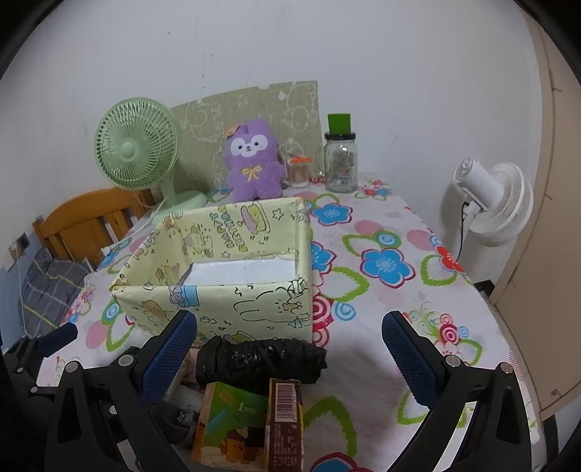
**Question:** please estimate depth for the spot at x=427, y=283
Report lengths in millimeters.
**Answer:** 253 millimeters

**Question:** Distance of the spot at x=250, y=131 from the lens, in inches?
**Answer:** 19.7 inches

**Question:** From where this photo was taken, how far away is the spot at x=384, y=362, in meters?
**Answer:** 0.184 meters

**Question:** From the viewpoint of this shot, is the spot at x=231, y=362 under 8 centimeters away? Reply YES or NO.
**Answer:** NO

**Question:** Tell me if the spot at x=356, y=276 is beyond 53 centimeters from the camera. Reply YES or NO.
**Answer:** NO

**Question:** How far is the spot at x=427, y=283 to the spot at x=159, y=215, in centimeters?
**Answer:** 59.0 centimeters

